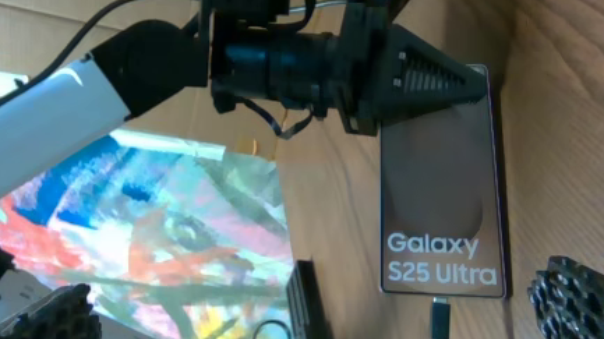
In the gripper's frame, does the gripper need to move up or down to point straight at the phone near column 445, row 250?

down

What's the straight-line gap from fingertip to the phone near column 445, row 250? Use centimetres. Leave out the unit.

22.4

